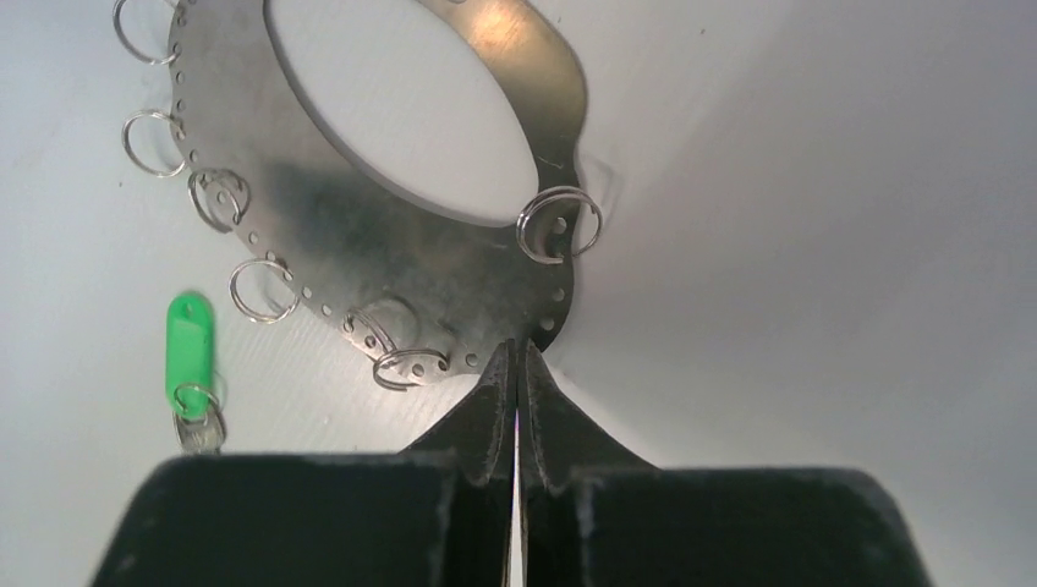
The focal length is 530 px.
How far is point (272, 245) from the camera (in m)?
0.187
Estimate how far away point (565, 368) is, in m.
0.159
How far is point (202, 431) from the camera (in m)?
0.209
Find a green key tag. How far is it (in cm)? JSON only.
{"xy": [188, 317], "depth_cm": 20.1}
